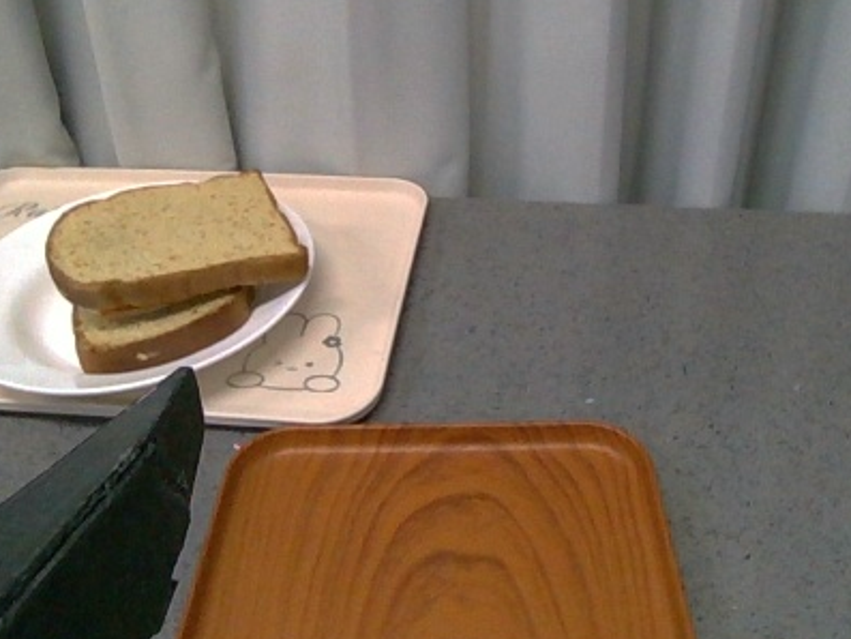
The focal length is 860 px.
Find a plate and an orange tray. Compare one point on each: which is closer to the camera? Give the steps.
Plate: at (9, 335), depth ≈ 54.0 cm
Orange tray: at (438, 562), depth ≈ 39.9 cm
Compare the depths: 39.9 < 54.0
Closer: orange tray
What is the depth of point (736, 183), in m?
0.687
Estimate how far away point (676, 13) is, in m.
0.633
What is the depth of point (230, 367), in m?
0.516
